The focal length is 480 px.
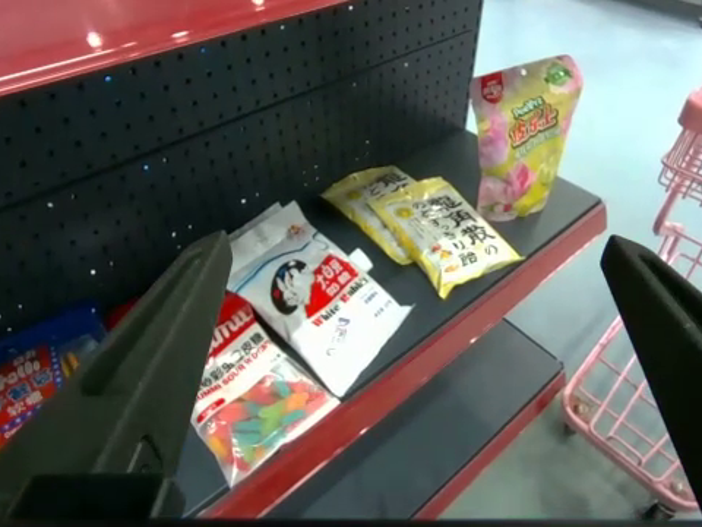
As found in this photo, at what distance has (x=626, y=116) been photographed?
200.4 cm

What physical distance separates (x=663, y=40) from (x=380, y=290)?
2.838 metres

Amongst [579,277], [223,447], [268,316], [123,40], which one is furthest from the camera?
[579,277]

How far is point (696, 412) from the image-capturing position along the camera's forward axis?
0.084 m

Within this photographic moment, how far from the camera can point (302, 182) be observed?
0.686 metres

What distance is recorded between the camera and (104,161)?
19.92 inches

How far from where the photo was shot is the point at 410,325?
545 mm

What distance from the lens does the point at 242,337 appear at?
48.8 cm

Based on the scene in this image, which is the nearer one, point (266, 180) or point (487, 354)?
point (266, 180)

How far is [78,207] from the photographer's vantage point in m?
0.513

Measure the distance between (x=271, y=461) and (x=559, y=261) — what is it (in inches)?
18.22

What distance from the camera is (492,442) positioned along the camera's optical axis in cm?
84.1

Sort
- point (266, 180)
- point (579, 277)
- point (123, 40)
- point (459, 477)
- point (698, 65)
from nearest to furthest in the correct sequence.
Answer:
point (123, 40), point (266, 180), point (459, 477), point (579, 277), point (698, 65)

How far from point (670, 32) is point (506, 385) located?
2.702m

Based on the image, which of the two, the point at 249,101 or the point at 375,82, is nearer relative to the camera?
the point at 249,101

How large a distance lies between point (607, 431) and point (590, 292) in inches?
14.72

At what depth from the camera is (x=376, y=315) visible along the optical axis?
53.5 centimetres

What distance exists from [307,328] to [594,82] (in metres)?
2.262

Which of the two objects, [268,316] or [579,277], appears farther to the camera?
[579,277]

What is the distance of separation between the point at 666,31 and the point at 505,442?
279.0 cm

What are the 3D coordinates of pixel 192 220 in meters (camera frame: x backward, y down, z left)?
(-0.607, -0.053, 0.196)

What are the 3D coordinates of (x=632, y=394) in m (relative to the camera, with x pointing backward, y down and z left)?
(-0.976, 0.283, -0.608)

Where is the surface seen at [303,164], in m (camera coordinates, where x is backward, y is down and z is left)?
(-0.671, -0.136, 0.065)
